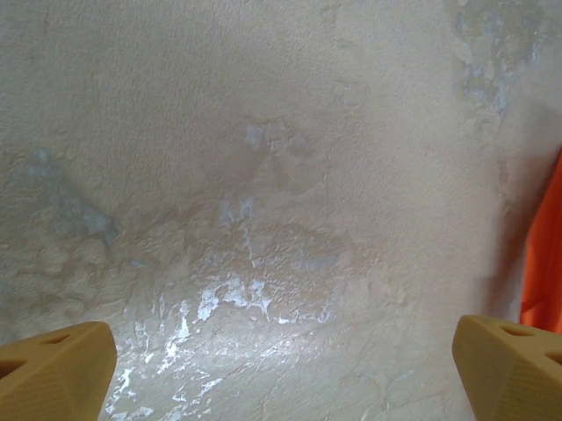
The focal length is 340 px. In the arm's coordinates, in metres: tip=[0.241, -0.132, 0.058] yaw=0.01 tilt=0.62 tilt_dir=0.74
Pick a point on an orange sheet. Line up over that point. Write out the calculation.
Orange sheet: at (541, 300)
Spot straight below the gripper: (226, 290)
Offset right in the image: about 0.186 m
Offset up in the image: about -0.025 m
Image right, in the arm's axes = (cos(yaw), sin(yaw)) = (cos(0.01), sin(0.01)) = (1.000, 0.010)
Image up, in the arm's axes = (-sin(yaw), cos(yaw)) = (-0.010, 1.000)
Move = offset right * image right + offset up * image up = 0.186 * (1.000, 0.010) + (-0.025) * (-0.010, 1.000) = (0.186, -0.023) m
Target = tip + move = (0.241, -0.132) + (0.186, -0.023) = (0.427, -0.155) m
Length of the move = sqrt(0.186^2 + (-0.023)^2) = 0.187 m
Lined up before moving (within 0.02 m)? 0.187 >= 0.02, so no
